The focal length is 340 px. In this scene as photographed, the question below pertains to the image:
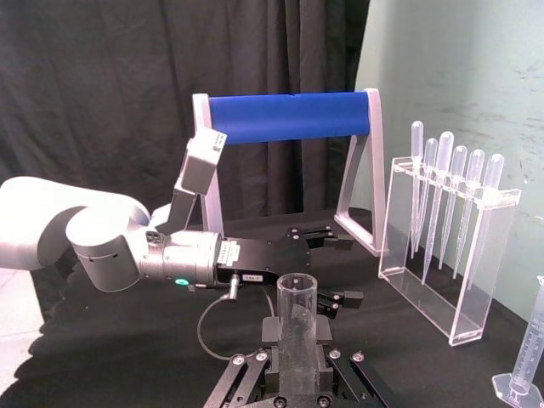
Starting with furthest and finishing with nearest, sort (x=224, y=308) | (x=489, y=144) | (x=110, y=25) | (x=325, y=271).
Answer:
1. (x=110, y=25)
2. (x=489, y=144)
3. (x=325, y=271)
4. (x=224, y=308)

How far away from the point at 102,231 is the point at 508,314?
50.6 centimetres

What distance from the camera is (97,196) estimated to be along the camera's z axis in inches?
14.95

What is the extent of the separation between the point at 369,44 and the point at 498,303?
41.15 inches

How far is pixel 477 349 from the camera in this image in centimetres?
38.5

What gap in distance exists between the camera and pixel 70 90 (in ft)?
3.692

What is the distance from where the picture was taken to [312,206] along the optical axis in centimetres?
93.7

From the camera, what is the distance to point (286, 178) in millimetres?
1034

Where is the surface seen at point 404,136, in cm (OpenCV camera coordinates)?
(41.4, -23.5, 107.1)

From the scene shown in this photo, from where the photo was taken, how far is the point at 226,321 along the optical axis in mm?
443

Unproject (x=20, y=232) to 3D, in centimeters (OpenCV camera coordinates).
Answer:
(-26.1, 2.4, 34.1)

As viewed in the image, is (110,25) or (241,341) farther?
(110,25)

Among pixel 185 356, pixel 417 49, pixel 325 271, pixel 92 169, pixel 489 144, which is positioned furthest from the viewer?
pixel 92 169

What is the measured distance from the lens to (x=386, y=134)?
1.168 meters

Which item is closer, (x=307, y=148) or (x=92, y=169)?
(x=307, y=148)

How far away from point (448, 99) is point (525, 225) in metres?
0.373

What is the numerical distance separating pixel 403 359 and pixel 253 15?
3.171 feet

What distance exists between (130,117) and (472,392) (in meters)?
1.204

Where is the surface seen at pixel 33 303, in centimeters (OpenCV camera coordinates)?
(-109.3, 42.4, 149.9)

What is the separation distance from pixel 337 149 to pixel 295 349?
807 mm

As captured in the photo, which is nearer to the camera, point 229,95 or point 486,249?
point 486,249

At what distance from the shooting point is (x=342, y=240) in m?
0.385

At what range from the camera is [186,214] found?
29.9cm
